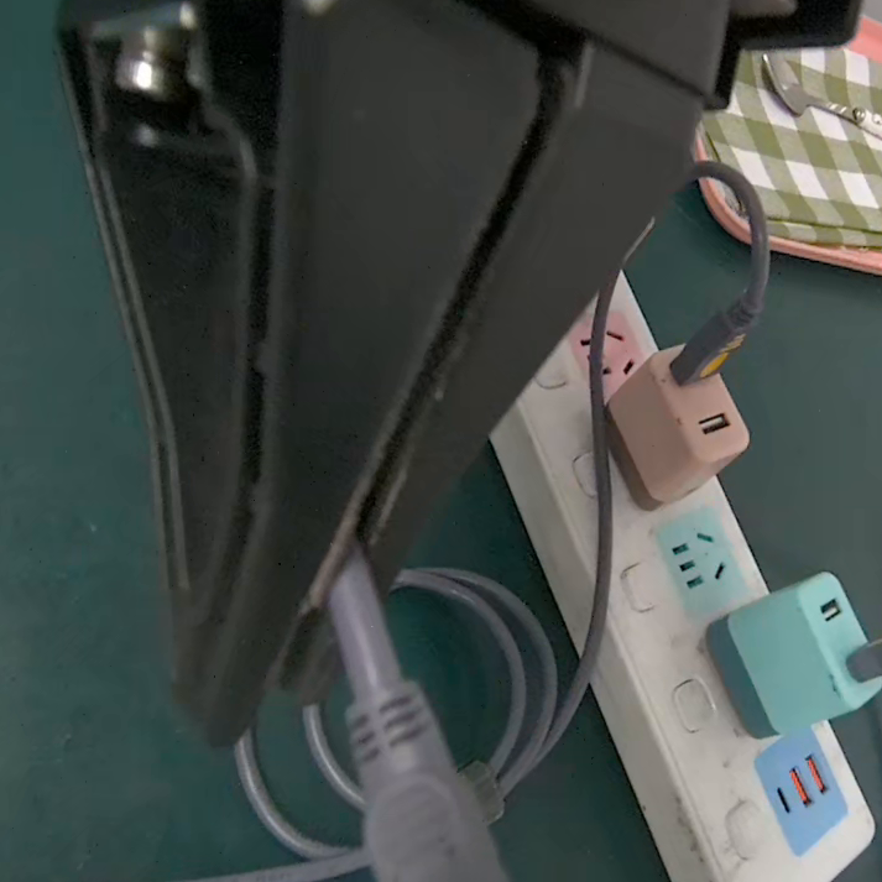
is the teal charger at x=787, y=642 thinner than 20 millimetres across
no
